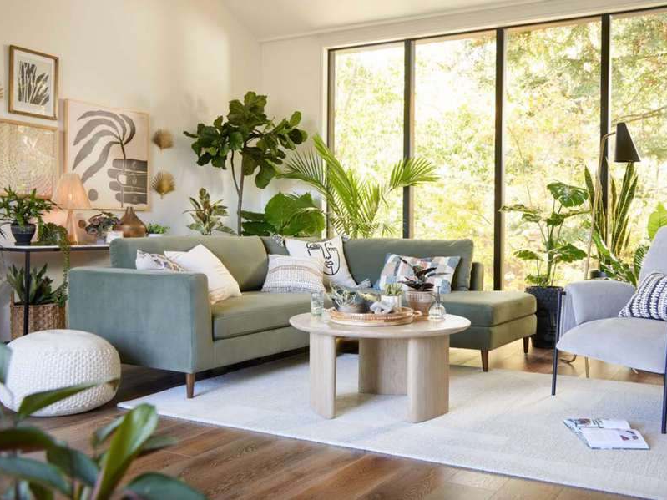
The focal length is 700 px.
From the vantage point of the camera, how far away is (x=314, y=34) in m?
7.05

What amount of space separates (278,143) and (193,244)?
2.47 metres

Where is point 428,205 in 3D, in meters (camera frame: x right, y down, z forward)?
(0.91, -0.42, 6.61)

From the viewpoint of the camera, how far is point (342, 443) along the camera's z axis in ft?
9.04

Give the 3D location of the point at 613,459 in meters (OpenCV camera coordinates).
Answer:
(1.04, 0.78, 2.55)

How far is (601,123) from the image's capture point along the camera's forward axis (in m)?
5.74

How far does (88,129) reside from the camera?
18.0 ft

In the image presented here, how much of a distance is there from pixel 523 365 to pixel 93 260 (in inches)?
133

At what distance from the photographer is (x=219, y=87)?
6.85 m

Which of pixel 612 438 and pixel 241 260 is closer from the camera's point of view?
pixel 612 438

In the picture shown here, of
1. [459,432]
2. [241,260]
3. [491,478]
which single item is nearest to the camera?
[491,478]

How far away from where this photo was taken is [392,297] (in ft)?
10.9

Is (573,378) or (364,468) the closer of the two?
(364,468)

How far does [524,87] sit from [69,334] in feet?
14.7

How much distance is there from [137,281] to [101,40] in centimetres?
285

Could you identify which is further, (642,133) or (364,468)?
(642,133)

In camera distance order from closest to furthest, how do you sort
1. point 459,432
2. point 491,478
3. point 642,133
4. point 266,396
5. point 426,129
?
point 491,478 < point 459,432 < point 266,396 < point 642,133 < point 426,129

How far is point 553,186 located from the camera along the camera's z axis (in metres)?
5.29

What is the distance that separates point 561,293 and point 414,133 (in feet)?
11.3

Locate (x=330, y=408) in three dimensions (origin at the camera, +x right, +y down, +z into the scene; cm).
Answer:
(-1, 71, 312)

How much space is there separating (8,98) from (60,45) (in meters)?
0.64

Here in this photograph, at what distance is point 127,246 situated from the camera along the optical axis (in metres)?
4.04

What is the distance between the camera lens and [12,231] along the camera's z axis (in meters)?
4.68
